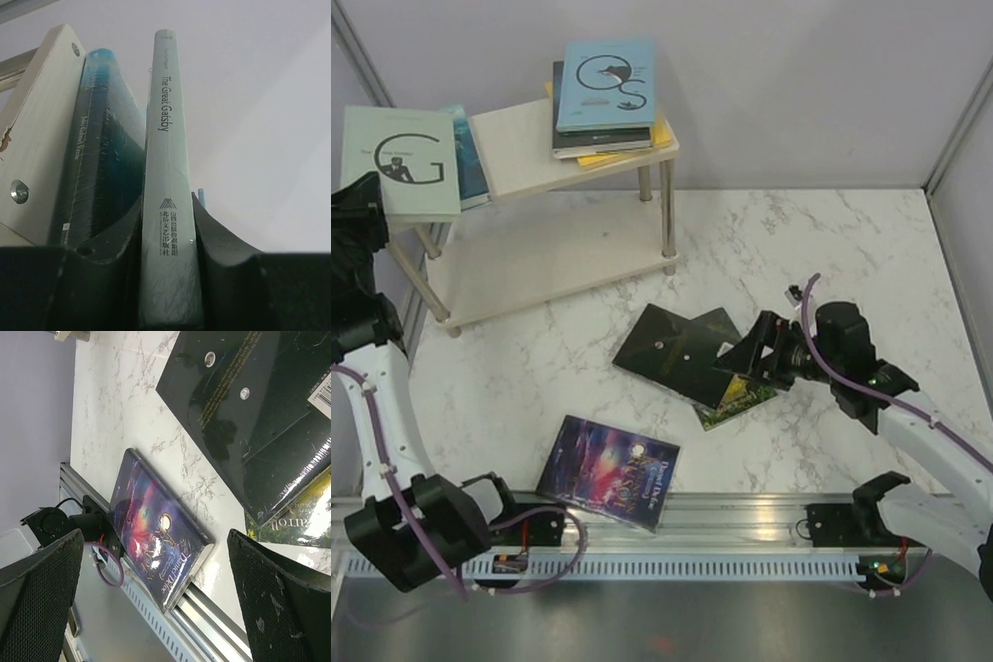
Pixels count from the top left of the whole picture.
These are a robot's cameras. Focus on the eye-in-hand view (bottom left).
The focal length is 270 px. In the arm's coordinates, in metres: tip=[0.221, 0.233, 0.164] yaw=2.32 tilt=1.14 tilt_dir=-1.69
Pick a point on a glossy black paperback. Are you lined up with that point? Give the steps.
Glossy black paperback: pixel (270, 421)
Where the gripper would land if lowered straight down: (279, 512)
Offset right in the image ≈ -0.006 m
Offset up in the image ≈ 0.074 m
Image right, in the arm's axes = (cos(yaw), sin(yaw)) = (cos(2.32), sin(2.32)) = (-0.681, 0.732)
Image up, in the arm's axes = (-sin(yaw), cos(yaw)) = (-0.732, -0.681)
Move = offset right × image right + offset up × image up = -0.006 × (-0.681, 0.732) + 0.074 × (-0.732, -0.681) = (-0.050, -0.055) m
New position = tip + move = (0.221, 0.233) + (-0.050, -0.055) = (0.171, 0.178) m
Distance to move = √((-0.050)² + (-0.055)²) = 0.074 m
Lined up (within 0.02 m)? 0.074 ≥ 0.02, so no
